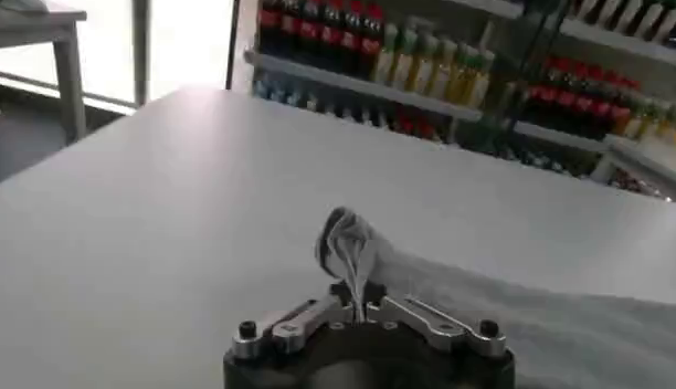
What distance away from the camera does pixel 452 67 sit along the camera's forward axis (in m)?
1.308

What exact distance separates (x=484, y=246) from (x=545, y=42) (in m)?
1.050

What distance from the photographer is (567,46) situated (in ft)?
5.065

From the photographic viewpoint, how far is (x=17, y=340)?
0.178m

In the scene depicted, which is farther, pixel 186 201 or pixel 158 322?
pixel 186 201

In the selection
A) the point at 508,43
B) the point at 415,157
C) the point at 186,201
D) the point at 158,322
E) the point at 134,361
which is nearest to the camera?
the point at 134,361

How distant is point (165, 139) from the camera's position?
408 millimetres

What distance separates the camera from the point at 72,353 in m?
0.179

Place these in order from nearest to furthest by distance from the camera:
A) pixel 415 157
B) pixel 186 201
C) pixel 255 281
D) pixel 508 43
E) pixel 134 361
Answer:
pixel 134 361, pixel 255 281, pixel 186 201, pixel 415 157, pixel 508 43

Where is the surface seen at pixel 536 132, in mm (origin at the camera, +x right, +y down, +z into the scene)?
(741, -233, 1365)

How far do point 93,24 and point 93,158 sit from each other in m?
1.998

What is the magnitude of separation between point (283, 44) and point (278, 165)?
3.329ft

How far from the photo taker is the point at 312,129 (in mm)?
553

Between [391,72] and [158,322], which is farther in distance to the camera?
[391,72]

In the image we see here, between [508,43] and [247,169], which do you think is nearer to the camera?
[247,169]

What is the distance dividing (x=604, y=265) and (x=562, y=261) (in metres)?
0.060

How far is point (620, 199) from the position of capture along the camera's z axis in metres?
0.627

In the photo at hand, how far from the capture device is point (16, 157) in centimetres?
166.4

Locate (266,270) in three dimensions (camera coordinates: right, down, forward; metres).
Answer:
(-0.052, 0.055, 0.266)

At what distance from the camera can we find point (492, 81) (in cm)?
133.4

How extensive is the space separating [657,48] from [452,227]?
1.422 metres

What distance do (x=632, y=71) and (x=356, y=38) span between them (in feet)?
4.195

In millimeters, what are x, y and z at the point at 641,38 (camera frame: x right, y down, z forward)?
(1068, -551, 1296)
